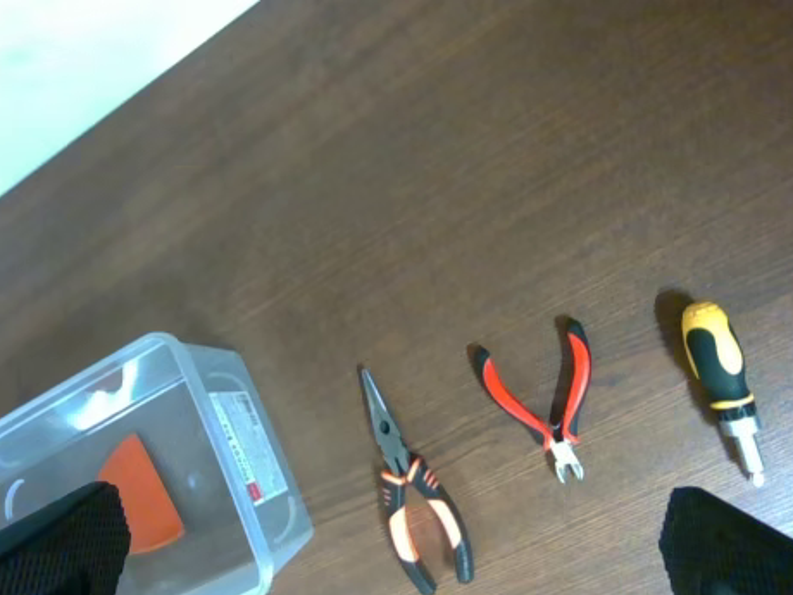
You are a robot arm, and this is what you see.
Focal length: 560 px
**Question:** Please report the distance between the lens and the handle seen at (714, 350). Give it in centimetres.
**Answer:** 34 centimetres

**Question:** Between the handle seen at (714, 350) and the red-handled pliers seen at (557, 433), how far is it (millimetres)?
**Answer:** 112 millimetres

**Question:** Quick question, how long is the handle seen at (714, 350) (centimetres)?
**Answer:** 7 centimetres

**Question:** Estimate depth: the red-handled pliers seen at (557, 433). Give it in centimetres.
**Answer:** 38 centimetres

